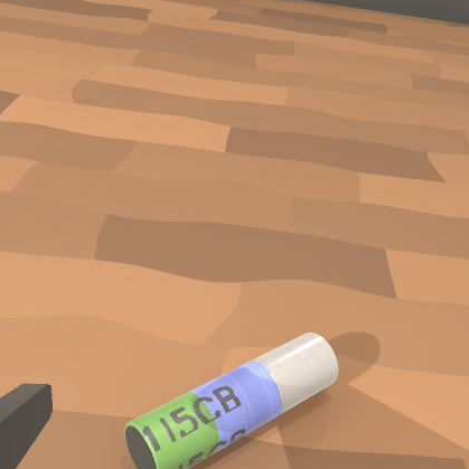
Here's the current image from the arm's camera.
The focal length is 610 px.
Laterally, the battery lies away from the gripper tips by 2.0 cm left.
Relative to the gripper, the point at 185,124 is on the left.
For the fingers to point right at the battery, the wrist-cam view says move down.
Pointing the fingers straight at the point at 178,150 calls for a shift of 6.7 cm left and 3.7 cm up.
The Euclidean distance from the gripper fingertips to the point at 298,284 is 12.2 cm.
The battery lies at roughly 16.9 cm from the camera.
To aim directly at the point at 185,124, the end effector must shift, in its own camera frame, up.
